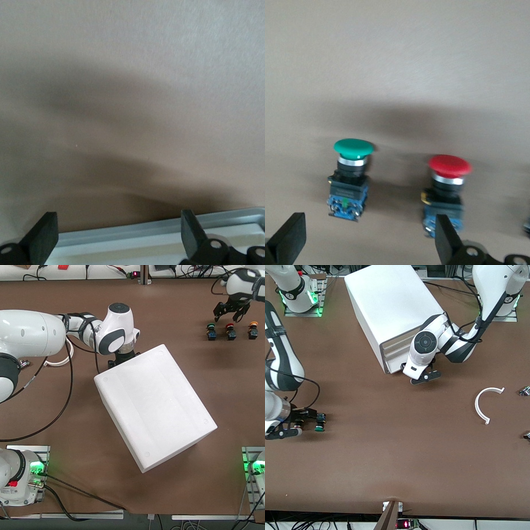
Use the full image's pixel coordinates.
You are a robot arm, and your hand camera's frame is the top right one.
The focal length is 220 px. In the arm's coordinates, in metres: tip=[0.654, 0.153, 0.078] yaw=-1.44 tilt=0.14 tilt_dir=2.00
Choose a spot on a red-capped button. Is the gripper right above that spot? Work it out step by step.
Red-capped button: pixel (447, 178)
Spot straight below the gripper: (386, 182)
Gap right in the picture ≈ 0.061 m
Gap up in the picture ≈ 0.016 m
Picture right, in the arm's axes = (cos(yaw), sin(yaw)) = (cos(-1.44), sin(-1.44)) = (0.130, -0.991)
Picture up, in the arm's axes = (-sin(yaw), cos(yaw)) = (0.991, 0.130)
Move = gap right × picture right + gap up × picture up = 0.061 × (0.130, -0.991) + 0.016 × (0.991, 0.130) = (0.024, -0.058) m
Goal = tip + move = (0.654, 0.153) + (0.024, -0.058) = (0.678, 0.095) m
Length of the move = √(0.024² + (-0.058)²) = 0.063 m
Lined up (within 0.02 m)? 0.063 ≥ 0.02, so no
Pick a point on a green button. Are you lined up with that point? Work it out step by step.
Green button: pixel (353, 172)
Spot straight below the gripper: (386, 182)
Gap right in the picture ≈ -0.028 m
Gap up in the picture ≈ 0.019 m
Picture right, in the arm's axes = (cos(yaw), sin(yaw)) = (cos(-1.44), sin(-1.44)) = (0.130, -0.991)
Picture up, in the arm's axes = (-sin(yaw), cos(yaw)) = (0.991, 0.130)
Move = gap right × picture right + gap up × picture up = -0.028 × (0.130, -0.991) + 0.019 × (0.991, 0.130) = (0.015, 0.030) m
Goal = tip + move = (0.654, 0.153) + (0.015, 0.030) = (0.669, 0.183) m
Length of the move = √(0.015² + 0.030²) = 0.034 m
Lined up (within 0.02 m)? 0.034 ≥ 0.02, so no
